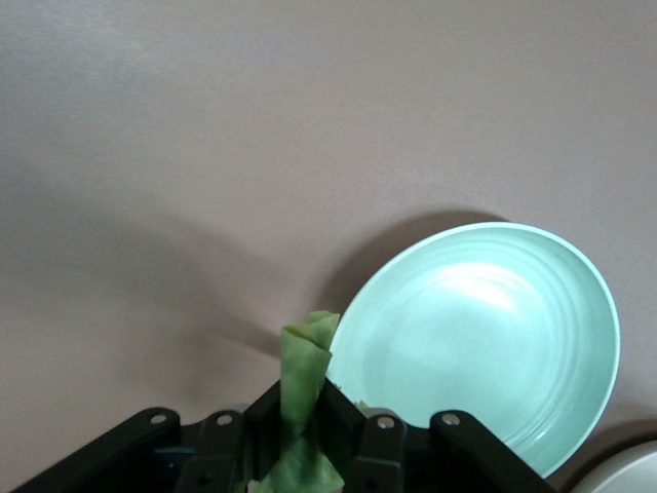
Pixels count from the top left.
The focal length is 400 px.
pixel of the lettuce: (300, 410)
estimated depth of the mint plate at pixel (484, 350): 266 mm
